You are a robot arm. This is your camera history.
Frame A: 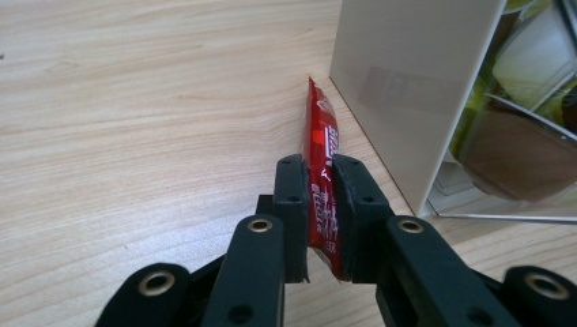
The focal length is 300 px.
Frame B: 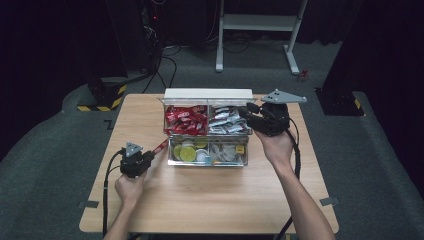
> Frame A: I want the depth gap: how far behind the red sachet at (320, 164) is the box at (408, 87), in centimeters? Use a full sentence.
Behind the red sachet at (320, 164), at a greater camera distance, sits the box at (408, 87), by 3.5 centimeters.
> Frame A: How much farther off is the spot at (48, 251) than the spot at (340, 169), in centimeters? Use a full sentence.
Along the viewing axis, the spot at (48, 251) lies beyond the spot at (340, 169) by 4.6 centimeters.
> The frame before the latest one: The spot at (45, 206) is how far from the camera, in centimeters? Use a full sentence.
The camera sees the spot at (45, 206) at a depth of 15.4 centimeters.
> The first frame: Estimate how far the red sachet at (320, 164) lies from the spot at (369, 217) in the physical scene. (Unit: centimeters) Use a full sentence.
The straight-line distance between the spot at (369, 217) and the red sachet at (320, 164) is 3.7 centimeters.
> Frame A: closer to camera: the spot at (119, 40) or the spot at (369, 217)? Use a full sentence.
Of the spot at (119, 40) and the spot at (369, 217), the camera is closer to the spot at (369, 217).
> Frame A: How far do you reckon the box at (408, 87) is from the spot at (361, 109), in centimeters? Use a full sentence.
From the box at (408, 87) to the spot at (361, 109) it is 5.0 centimeters.
